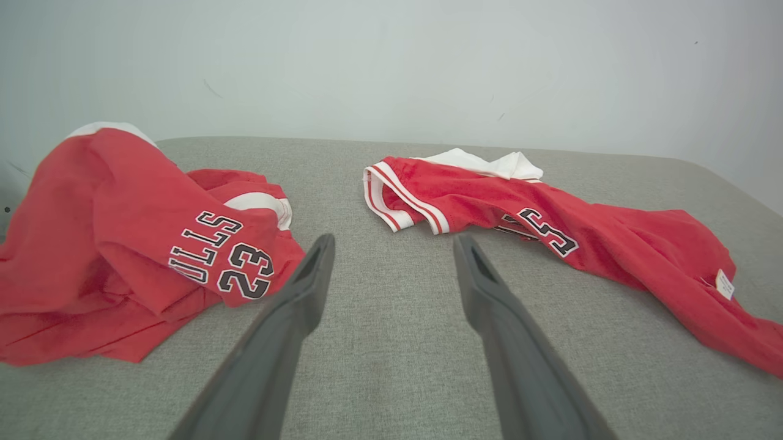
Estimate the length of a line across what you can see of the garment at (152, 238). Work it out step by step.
Real size ≈ 14.0 cm
Endpoints: (152, 142), (152, 349)
Size in the image = 349 - 142 = 207 px
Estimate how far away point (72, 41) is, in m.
0.46
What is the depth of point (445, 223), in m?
0.27
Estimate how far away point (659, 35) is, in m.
0.55
